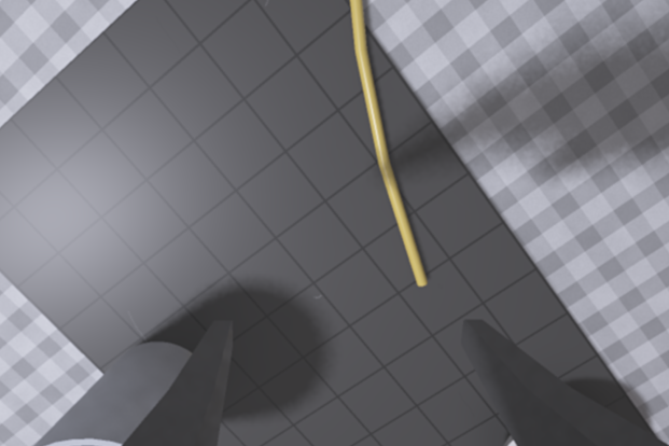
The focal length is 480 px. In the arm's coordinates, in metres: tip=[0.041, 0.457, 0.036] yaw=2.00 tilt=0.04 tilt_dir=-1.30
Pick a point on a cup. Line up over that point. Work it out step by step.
Cup: at (96, 424)
Spot straight below the gripper: (329, 229)
Error right in the picture ≈ -0.097 m
Error up in the picture ≈ -0.058 m
Picture right, in the arm's axes = (cos(yaw), sin(yaw)) = (cos(2.00), sin(2.00)) = (-0.416, 0.909)
Picture up, in the arm's axes = (-sin(yaw), cos(yaw)) = (-0.909, -0.416)
Move = error right × picture right + error up × picture up = -0.097 × (-0.416, 0.909) + (-0.058) × (-0.909, -0.416) = (0.093, -0.064) m
Target = tip + move = (0.041, 0.457) + (0.093, -0.064) = (0.134, 0.393) m
Length of the move = √(0.093² + (-0.064)²) = 0.113 m
Lined up before the move (within 0.02 m)? 0.113 ≥ 0.02, so no
